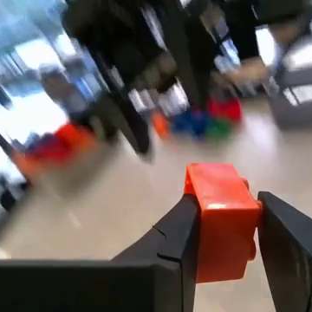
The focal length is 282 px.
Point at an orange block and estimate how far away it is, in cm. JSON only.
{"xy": [219, 212], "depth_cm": 8.5}
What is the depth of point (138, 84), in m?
0.262
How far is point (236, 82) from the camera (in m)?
0.625
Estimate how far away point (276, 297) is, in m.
0.081
